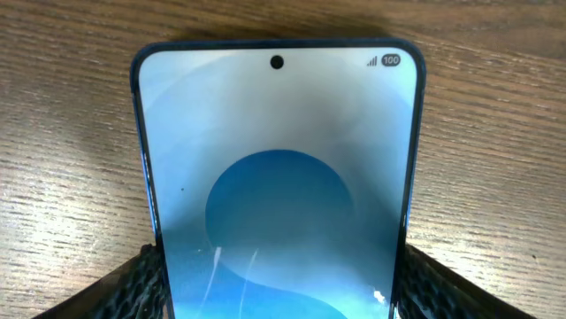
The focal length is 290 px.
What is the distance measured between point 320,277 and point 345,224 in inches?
0.78

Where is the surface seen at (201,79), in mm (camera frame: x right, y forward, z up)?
(-20, 70, 20)

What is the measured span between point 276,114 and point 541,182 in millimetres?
90

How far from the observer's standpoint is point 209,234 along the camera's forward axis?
0.084 metres

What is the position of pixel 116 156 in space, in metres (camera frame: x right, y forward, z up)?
(-0.052, 0.089, 0.001)

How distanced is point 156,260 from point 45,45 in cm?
6.9

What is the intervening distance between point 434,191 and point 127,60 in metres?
0.102

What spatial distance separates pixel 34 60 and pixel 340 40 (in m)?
0.086

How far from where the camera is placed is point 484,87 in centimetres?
8.4

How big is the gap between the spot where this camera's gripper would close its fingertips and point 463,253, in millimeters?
65

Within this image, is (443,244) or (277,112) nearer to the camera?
(277,112)

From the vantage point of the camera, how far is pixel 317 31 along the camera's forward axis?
7.9cm

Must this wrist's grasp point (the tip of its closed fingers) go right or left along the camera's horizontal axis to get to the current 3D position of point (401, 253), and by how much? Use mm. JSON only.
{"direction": "right", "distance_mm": 36}

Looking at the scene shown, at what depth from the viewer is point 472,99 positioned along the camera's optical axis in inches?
3.34

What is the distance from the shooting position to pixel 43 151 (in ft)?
0.292

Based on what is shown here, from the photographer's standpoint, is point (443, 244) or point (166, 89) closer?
point (166, 89)

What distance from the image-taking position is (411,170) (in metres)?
0.079

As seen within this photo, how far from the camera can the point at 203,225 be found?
8.3 cm

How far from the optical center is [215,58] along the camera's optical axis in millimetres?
69

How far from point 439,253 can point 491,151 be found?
3.9cm

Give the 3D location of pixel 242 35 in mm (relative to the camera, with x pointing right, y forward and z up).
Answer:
(-11, 80, 34)

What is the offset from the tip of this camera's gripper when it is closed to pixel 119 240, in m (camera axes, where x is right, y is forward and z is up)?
(-0.055, 0.003, 0.006)

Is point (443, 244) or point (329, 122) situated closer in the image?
point (329, 122)

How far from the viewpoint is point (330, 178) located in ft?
0.259
